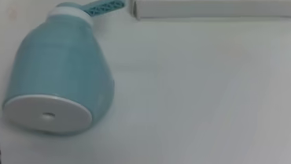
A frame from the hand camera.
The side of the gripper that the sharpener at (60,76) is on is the left.
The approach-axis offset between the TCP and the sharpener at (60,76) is 18.0 centimetres.
